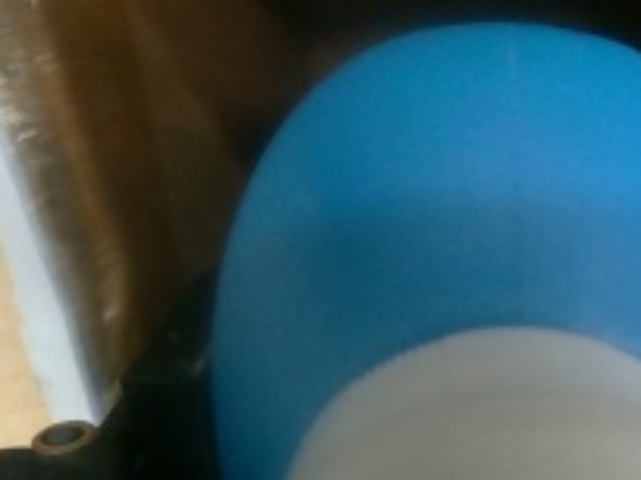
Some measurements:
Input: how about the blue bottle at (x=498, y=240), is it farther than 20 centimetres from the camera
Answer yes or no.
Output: No.
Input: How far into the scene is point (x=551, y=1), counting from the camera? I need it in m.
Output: 0.225 metres.
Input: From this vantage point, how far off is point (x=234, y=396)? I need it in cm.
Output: 8.8 centimetres.
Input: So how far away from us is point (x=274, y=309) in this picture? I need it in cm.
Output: 8.6 centimetres.
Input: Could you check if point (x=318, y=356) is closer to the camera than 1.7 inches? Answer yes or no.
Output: No.
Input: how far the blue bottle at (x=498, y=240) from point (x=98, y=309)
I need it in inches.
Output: 1.9 inches.
